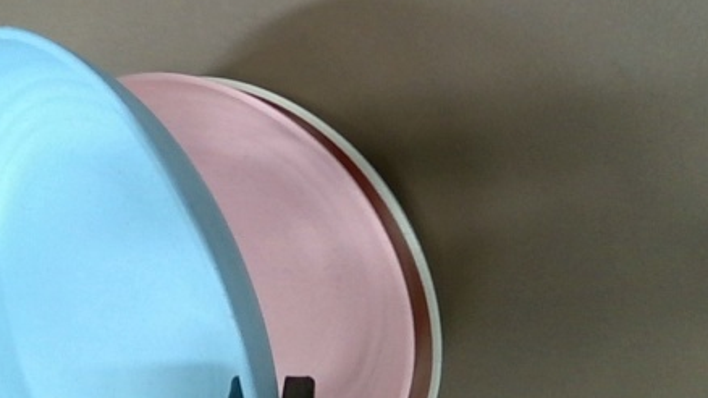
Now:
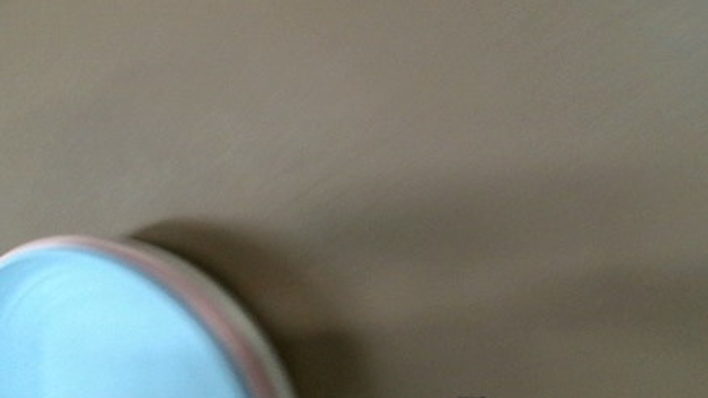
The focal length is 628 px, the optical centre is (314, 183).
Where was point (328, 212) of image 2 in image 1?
[461, 11]
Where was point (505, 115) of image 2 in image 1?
out of view
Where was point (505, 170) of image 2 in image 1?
out of view
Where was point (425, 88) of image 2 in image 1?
out of view
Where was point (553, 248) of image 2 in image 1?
out of view
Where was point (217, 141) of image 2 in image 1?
out of view
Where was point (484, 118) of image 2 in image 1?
out of view
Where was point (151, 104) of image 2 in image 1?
out of view
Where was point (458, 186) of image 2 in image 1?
out of view
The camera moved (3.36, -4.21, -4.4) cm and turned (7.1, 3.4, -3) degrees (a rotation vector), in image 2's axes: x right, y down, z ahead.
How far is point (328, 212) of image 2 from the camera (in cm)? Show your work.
Same point in image 1: (461, 11)
Lens distortion: small
With the camera's turn undone = (461, 11) rotated by (-7.1, -3.4, 3) degrees = (425, 100)
Shift in y = 100 - 212 = -112 px
Pixels from centre = 100 - 183 = -83 px
Depth = (focal length · move down - pixels from centre · move ahead) / shift = (628 · (-4.21) - (-83) · (-4.4)) / (-112) = (-2643.88 - 365.2) / (-112) = -3009.08 / (-112) = 26.9 cm
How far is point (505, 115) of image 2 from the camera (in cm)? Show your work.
Same point in image 1: out of view, so can't triangulate
Depth ≈ 23.2 cm
